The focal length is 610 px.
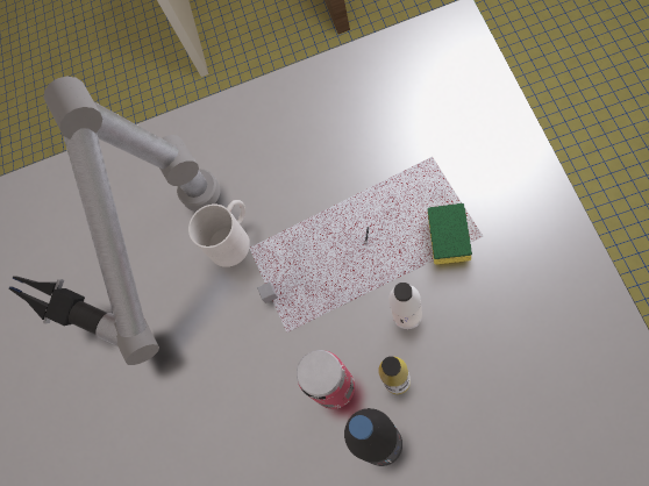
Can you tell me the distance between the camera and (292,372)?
114.9cm

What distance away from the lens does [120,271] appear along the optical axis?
42.03 inches

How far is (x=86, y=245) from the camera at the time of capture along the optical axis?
1.335 m

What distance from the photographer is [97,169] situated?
0.990 m

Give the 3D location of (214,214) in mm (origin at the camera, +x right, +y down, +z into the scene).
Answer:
(-222, -57, 1225)

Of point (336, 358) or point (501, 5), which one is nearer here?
point (336, 358)

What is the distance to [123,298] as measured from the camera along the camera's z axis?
1.088 metres

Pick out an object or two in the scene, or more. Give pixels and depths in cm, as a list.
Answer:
- bottle [394, 374]: 97.3 cm
- jar [325, 379]: 98.2 cm
- sponge [449, 234]: 116.0 cm

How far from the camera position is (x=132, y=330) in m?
1.118

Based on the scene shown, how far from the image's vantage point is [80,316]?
45.28 inches

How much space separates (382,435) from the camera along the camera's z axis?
0.866 meters

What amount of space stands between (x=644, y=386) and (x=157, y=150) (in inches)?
36.77

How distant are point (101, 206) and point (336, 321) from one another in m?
0.477

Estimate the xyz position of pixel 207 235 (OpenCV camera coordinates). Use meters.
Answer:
(-0.244, -0.015, 1.263)

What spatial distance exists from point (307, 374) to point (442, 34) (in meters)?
0.825

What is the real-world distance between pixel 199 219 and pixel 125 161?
0.321 meters

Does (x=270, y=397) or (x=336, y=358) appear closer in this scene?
(x=336, y=358)

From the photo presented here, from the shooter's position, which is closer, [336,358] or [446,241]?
[336,358]
